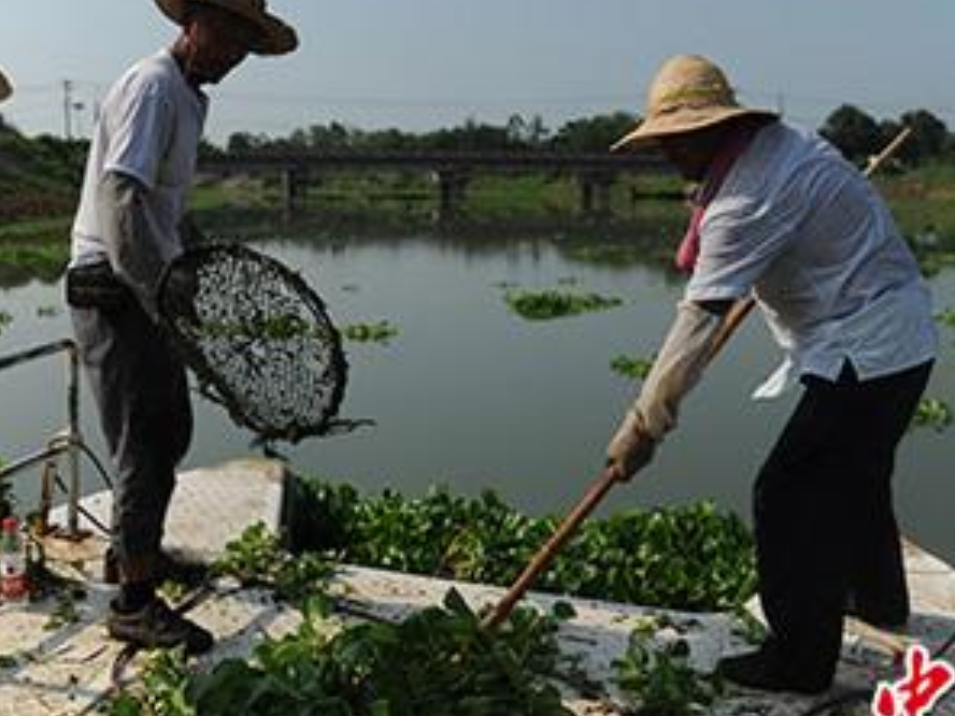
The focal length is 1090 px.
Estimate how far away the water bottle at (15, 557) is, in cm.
380.5
